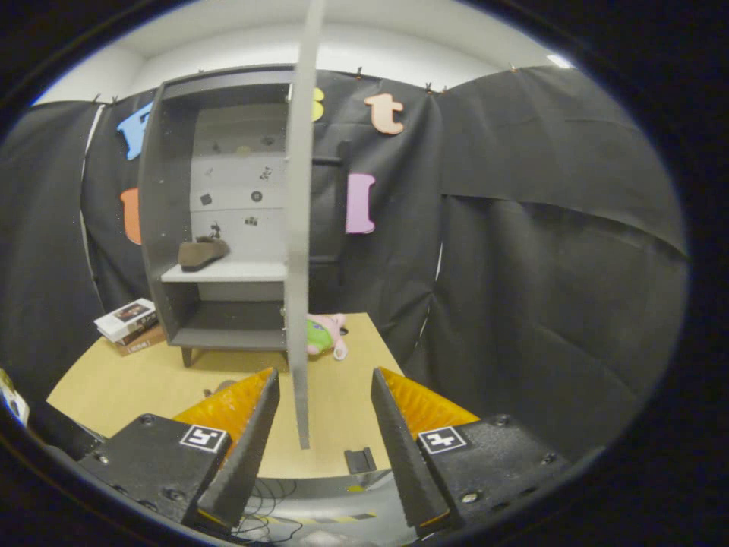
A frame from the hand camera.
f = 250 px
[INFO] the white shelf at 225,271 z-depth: 22.3 inches
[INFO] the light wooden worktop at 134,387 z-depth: 15.3 inches
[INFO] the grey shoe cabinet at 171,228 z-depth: 21.2 inches
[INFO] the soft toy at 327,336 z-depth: 30.7 inches
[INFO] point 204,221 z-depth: 26.4 inches
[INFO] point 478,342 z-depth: 37.4 inches
